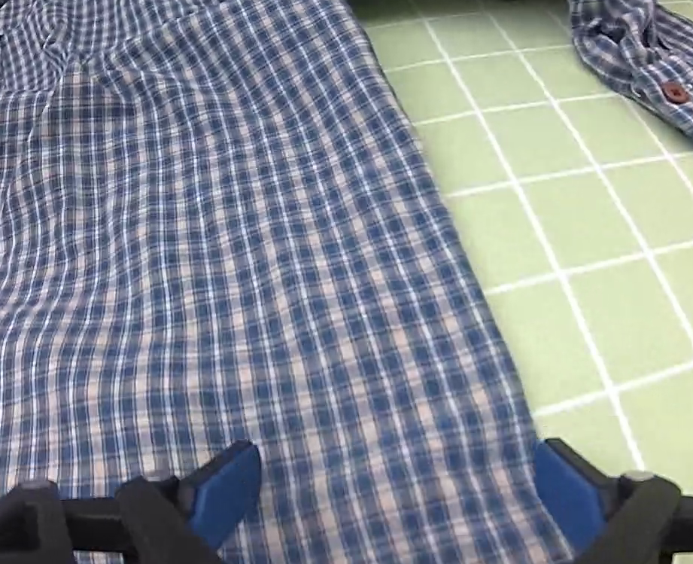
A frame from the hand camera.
Of the point at (156, 260) and the point at (298, 425), which has the smaller depth?
(A) the point at (298, 425)
(B) the point at (156, 260)
Answer: A
Work out how much farther the point at (181, 282) lies from the camera than the point at (670, 392) does.
(A) 4.3 cm
(B) 7.6 cm
(C) 2.4 cm
Answer: A
The point at (175, 102) nearer to the lens than the point at (608, 399)?
(A) No
(B) Yes
Answer: A
What is the distance between the camera and the point at (143, 253)?
(A) 41.8 cm
(B) 20.9 cm
Answer: B
